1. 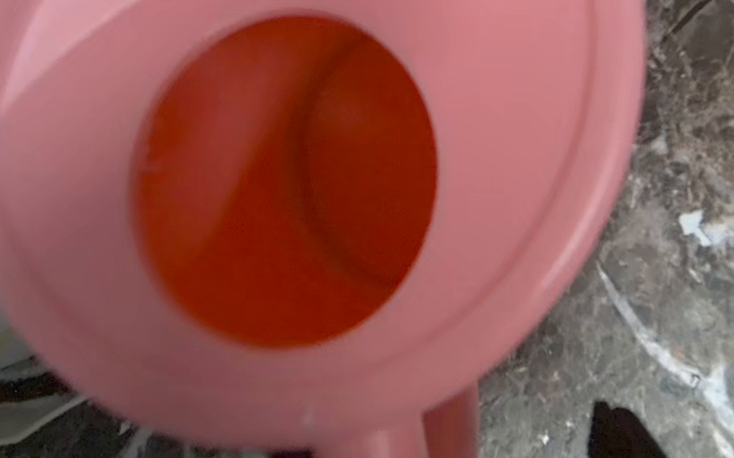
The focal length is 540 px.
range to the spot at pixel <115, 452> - 8.4 inches
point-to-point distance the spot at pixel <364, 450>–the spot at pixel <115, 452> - 6.8 inches
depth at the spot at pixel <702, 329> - 6.2 inches
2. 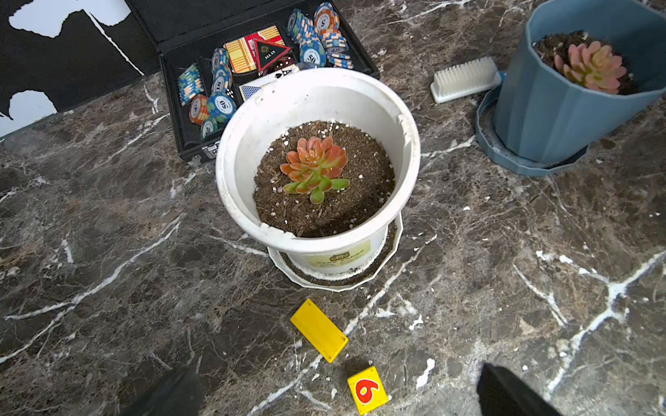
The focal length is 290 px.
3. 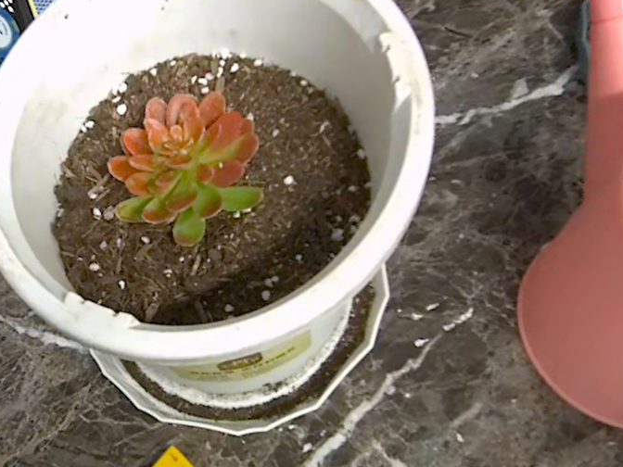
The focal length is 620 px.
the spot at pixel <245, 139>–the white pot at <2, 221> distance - 3.9 inches
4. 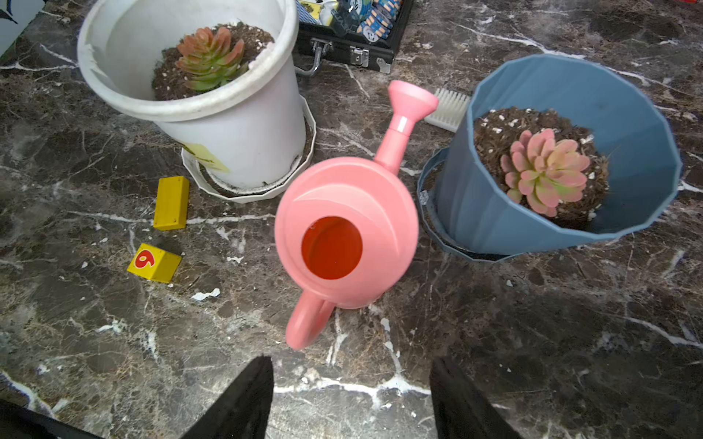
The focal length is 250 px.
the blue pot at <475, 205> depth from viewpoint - 7.2 inches
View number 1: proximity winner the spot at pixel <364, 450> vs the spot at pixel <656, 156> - The spot at pixel <364, 450>
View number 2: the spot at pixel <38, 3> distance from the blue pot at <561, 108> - 25.7 inches
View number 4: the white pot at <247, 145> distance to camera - 8.8 inches
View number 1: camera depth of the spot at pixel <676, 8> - 6.2 inches
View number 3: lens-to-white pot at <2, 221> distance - 8.1 inches
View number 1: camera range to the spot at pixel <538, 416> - 6.8 inches
